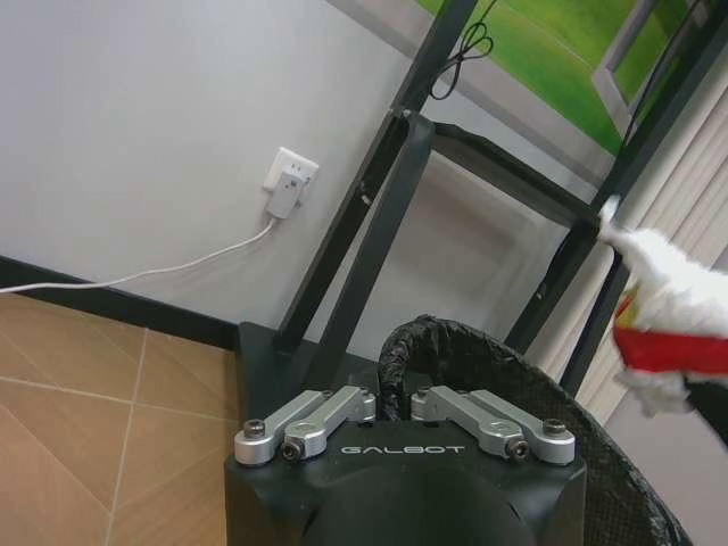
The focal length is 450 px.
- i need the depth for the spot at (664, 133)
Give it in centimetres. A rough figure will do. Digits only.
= 94
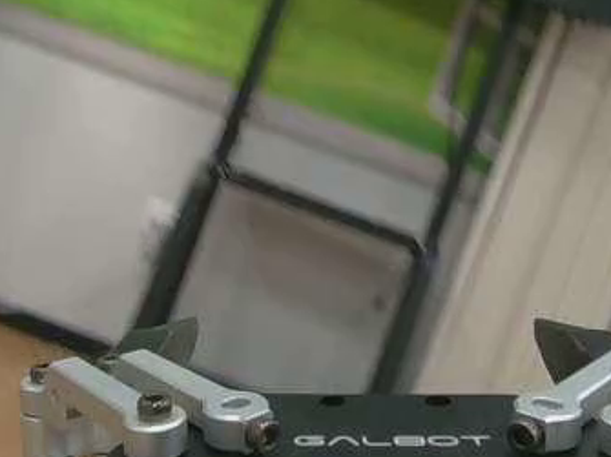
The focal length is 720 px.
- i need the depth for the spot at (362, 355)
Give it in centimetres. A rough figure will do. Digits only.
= 182
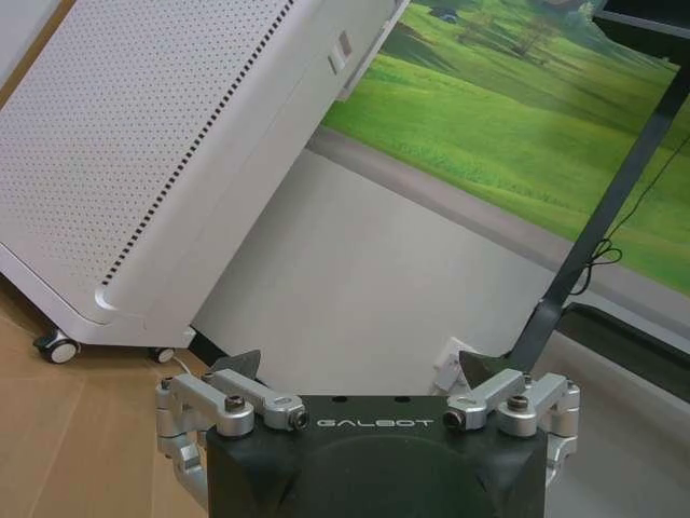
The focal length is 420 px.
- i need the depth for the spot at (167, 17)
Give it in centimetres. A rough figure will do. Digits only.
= 87
